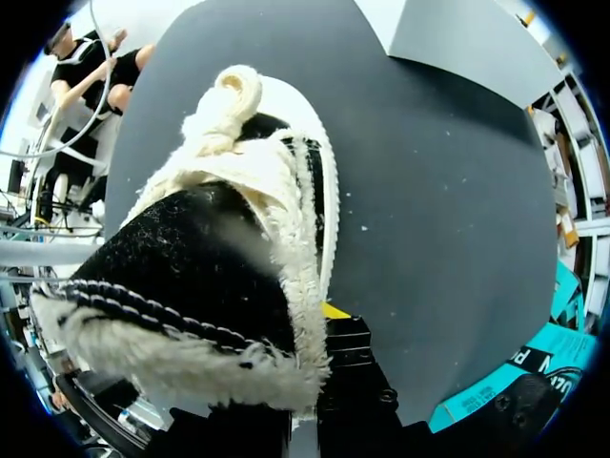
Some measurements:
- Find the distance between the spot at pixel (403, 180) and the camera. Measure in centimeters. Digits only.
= 14.1
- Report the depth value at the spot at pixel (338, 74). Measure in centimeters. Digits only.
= 15.0
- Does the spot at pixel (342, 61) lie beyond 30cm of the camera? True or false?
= false
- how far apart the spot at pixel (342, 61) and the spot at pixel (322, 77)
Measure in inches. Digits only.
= 1.4
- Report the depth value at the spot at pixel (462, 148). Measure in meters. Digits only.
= 0.139
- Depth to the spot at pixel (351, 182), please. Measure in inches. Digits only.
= 5.6
